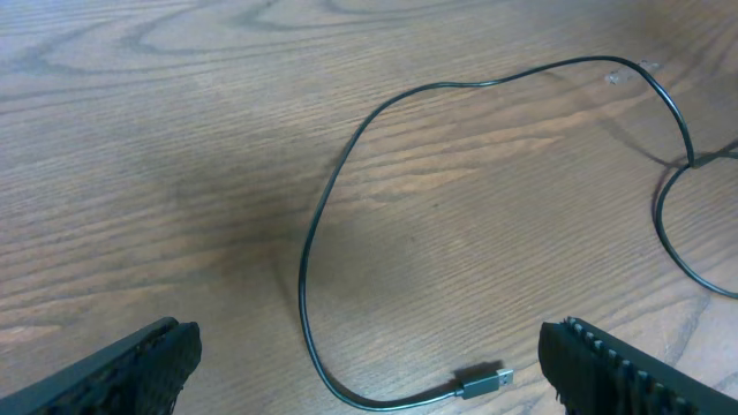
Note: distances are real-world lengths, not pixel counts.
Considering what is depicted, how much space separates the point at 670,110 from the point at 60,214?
23.51 inches

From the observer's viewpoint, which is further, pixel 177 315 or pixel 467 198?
pixel 467 198

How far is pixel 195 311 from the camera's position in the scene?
10.50 inches

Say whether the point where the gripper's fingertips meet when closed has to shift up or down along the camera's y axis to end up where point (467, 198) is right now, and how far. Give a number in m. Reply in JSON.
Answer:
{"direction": "up", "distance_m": 0.042}

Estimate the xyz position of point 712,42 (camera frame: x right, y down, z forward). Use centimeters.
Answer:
(43.3, -21.2, 47.4)

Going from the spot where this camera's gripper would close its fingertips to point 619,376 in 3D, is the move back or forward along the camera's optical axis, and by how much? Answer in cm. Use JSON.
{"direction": "back", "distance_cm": 2.6}

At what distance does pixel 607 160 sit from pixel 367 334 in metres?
0.292

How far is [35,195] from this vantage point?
0.945 ft

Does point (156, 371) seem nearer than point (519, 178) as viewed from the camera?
Yes

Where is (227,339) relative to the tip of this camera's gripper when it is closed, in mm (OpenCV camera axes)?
(-100, 58, 166)

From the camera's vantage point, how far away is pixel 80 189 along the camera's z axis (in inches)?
11.59

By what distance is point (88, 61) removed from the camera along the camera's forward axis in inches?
13.67

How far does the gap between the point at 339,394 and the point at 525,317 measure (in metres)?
0.153

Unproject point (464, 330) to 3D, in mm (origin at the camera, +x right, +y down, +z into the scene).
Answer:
(70, 92, 284)

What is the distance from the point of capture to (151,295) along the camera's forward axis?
10.53 inches

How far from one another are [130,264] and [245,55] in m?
0.223

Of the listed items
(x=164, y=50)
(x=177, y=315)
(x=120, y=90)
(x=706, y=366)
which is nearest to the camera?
(x=177, y=315)

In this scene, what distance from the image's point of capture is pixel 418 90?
37.9 cm

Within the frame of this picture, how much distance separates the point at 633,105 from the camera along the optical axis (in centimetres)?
40.8

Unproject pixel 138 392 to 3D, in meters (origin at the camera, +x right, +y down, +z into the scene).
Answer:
(-0.048, 0.038, 0.077)

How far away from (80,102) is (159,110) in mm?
68

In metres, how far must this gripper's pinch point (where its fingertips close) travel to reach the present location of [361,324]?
0.189

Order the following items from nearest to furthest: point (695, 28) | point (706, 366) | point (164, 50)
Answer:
point (706, 366)
point (164, 50)
point (695, 28)

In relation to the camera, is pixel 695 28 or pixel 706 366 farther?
pixel 695 28

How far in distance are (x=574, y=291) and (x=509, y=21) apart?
1.056 ft

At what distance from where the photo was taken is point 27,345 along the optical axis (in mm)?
245

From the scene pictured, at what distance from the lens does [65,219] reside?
28.3cm
